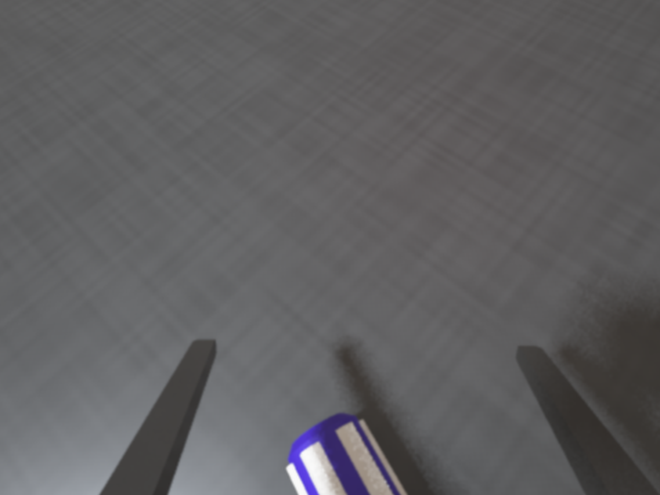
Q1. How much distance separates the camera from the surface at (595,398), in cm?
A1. around 16.8 centimeters

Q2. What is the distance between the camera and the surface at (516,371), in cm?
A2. around 17.5 centimeters

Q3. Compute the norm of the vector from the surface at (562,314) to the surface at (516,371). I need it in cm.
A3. around 3.0 centimeters

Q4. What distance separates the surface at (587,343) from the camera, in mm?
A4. around 177 millimeters

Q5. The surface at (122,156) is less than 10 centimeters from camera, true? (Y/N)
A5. N

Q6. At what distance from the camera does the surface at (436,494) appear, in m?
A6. around 0.159 meters

